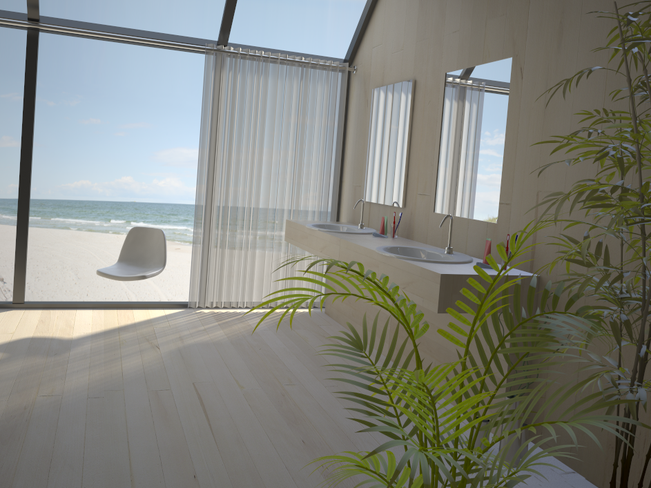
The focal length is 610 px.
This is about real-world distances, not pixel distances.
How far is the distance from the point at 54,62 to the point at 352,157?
435 inches

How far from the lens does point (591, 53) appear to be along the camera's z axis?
8.52ft

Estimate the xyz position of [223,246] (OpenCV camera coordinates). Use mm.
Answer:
(-819, 15, 4897)

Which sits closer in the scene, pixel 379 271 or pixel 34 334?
pixel 379 271

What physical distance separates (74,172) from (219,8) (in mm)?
5179

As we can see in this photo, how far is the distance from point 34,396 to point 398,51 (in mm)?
3155

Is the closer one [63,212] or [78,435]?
[78,435]

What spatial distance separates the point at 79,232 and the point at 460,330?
1420 cm

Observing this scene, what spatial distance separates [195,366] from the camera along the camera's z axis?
3585 mm

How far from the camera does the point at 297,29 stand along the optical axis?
48.0 feet

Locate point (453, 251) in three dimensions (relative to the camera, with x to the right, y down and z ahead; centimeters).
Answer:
(72, 4, 345)

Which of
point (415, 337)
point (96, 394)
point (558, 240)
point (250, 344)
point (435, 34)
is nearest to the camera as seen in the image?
point (415, 337)

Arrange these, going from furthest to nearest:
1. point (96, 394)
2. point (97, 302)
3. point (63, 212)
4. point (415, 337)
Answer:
point (63, 212)
point (97, 302)
point (96, 394)
point (415, 337)

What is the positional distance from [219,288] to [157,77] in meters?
10.7

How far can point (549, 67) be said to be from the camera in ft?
9.34

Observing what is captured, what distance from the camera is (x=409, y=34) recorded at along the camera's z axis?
13.7 ft

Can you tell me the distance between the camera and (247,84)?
15.8 ft

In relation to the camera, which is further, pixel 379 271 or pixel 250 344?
pixel 250 344

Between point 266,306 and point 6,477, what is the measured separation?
292 cm

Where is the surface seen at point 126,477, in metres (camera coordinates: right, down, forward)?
(-0.73, 0.86, 2.31)

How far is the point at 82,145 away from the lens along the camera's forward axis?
13944mm

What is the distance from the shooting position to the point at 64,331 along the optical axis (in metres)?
4.06

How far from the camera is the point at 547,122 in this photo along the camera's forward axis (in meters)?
2.85
